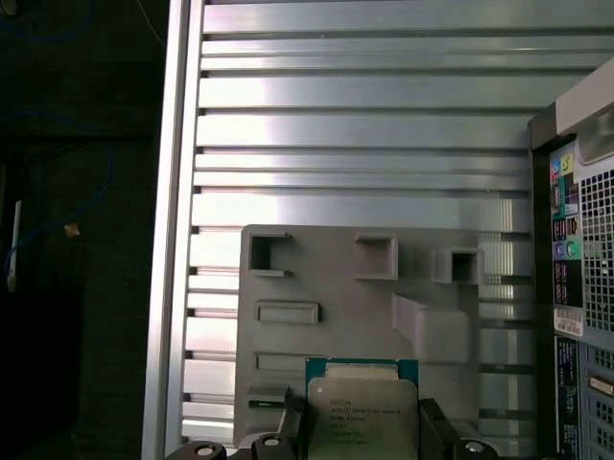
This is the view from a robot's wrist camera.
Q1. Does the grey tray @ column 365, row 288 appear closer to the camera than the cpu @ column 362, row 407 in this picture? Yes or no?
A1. no

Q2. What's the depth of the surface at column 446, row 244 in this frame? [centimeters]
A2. I'd estimate 34.1 cm.

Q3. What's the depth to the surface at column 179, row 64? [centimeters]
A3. That's 38.1 cm.

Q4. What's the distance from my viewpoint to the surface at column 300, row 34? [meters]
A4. It's roughly 0.372 m from the lens.

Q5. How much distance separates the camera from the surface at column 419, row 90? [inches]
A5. I'd estimate 14.1 in.

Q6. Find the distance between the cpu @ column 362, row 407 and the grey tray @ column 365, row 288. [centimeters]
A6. approx 22.3 cm

